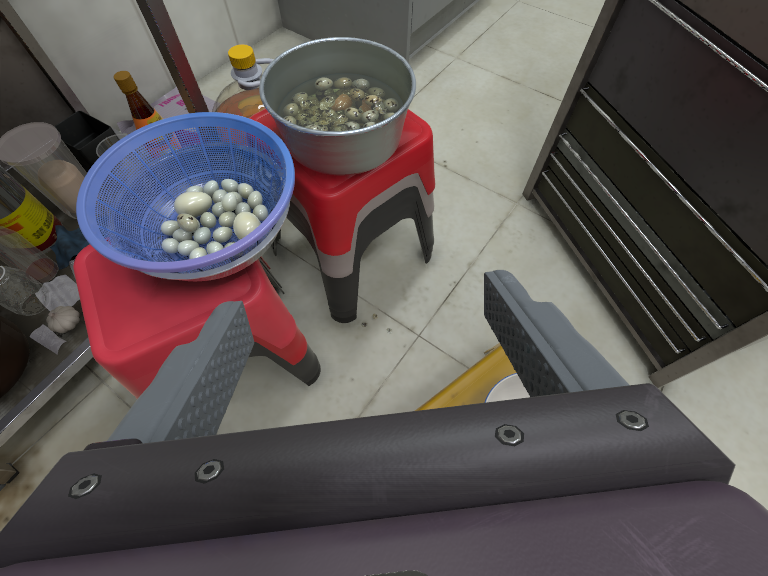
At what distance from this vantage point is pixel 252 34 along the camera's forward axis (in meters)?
1.506

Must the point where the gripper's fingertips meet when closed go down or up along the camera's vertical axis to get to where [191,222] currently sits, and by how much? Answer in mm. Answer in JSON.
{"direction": "up", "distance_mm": 105}

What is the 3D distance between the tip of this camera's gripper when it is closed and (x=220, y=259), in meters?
0.389

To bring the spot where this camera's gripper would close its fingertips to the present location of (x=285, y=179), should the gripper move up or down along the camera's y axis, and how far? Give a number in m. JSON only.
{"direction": "up", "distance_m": 0.159}

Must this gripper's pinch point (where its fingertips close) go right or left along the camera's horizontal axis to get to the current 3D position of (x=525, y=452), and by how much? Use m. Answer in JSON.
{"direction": "right", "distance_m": 0.029}

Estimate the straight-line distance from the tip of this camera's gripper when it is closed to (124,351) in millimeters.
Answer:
525

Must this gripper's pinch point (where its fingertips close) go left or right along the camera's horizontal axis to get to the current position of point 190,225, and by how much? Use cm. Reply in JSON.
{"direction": "left", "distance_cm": 27.8}

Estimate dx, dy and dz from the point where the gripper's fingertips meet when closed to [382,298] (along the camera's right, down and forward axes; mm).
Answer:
(3, 18, 840)

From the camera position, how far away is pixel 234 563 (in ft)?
0.174

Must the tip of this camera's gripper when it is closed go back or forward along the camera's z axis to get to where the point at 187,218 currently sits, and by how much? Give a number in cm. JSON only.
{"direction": "forward", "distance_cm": 43.8}

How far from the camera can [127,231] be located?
0.600 meters

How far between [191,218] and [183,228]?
0.74 inches

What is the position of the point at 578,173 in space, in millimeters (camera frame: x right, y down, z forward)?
(453, -267, 953)

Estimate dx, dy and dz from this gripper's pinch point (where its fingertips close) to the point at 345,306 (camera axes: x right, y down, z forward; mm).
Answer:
(-78, 33, 740)

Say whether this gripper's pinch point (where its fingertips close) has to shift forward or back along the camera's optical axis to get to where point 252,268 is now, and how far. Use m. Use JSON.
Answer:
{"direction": "forward", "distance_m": 0.456}

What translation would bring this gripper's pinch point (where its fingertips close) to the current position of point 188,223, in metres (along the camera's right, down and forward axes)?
(-0.280, -0.103, 0.437)

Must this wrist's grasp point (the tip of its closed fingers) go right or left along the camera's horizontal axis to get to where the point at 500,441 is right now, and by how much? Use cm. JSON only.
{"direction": "right", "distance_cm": 2.6}

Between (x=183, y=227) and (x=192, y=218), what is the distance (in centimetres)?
1.8

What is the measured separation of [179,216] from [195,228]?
0.027m

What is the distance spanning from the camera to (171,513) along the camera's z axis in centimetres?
6.2
